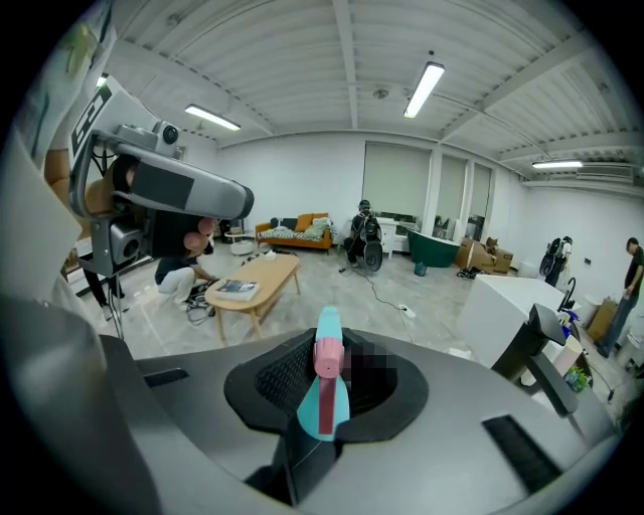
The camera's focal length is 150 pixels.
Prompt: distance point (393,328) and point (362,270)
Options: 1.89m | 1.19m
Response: 1.19m

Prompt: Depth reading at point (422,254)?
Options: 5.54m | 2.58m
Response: 2.58m

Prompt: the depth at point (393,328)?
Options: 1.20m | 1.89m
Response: 1.20m

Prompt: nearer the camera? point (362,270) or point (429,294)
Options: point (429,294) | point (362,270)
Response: point (429,294)

